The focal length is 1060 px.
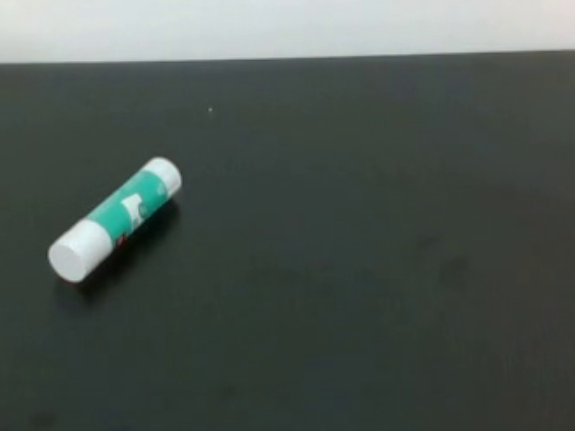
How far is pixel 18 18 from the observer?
60.9cm

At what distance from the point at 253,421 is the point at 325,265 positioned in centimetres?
10.2

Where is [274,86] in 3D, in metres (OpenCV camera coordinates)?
(-0.008, -0.072, 0.603)

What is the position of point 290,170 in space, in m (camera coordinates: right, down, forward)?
(0.001, -0.022, 0.532)

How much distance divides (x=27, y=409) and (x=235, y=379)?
8.1 centimetres

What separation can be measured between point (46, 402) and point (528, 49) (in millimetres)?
395

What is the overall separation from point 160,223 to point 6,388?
12.4 centimetres

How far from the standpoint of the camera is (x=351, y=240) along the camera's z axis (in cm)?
48.7

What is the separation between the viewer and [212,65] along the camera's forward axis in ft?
2.030

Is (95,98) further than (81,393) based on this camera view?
Yes

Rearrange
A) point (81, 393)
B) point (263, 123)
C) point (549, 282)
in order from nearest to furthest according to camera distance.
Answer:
1. point (81, 393)
2. point (549, 282)
3. point (263, 123)

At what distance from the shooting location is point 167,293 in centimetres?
44.8

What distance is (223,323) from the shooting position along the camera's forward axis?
0.434 meters

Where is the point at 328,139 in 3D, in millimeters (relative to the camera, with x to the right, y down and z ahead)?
(21, -39, 559)

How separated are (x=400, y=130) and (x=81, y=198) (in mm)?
174

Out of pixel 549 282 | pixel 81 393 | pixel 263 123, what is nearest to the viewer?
pixel 81 393

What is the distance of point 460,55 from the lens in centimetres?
64.6

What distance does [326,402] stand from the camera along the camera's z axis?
401mm

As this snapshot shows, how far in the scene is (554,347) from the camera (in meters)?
0.435

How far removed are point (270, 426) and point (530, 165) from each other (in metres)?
0.227

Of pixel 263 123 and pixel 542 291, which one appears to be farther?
pixel 263 123

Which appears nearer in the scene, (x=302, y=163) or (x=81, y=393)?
(x=81, y=393)

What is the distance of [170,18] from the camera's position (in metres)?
0.623
